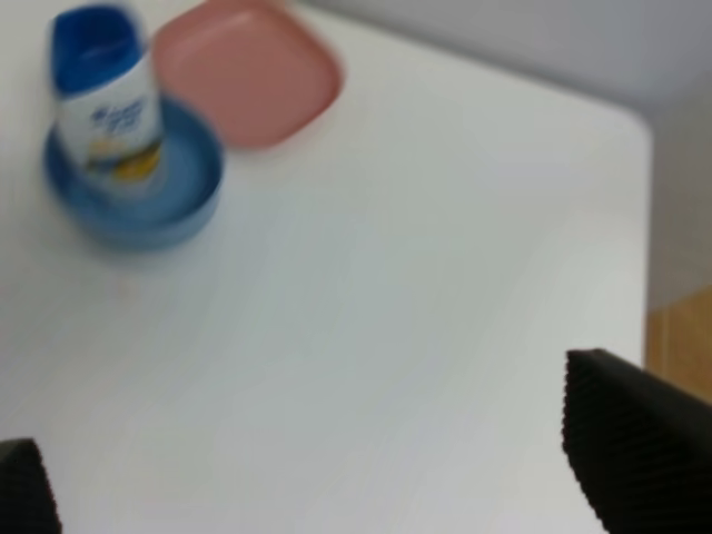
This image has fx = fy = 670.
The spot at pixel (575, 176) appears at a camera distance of 52.9 cm.
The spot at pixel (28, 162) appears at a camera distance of 46.3 cm.
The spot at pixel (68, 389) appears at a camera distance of 40.9 cm.
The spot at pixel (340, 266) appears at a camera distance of 46.9 cm.
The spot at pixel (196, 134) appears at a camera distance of 46.1 cm.
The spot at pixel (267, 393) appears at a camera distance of 42.7 cm.
